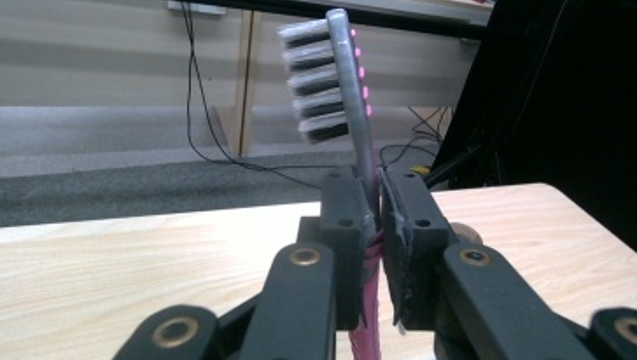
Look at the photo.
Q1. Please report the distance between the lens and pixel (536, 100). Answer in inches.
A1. 48.1 inches

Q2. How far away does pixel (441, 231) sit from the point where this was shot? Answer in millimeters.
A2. 76 millimeters

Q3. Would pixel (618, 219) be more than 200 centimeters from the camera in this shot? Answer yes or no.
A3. no

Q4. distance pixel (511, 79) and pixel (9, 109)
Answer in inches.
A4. 76.3 inches

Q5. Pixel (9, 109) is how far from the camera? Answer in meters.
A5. 1.571 meters

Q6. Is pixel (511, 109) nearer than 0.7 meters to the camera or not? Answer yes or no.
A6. no

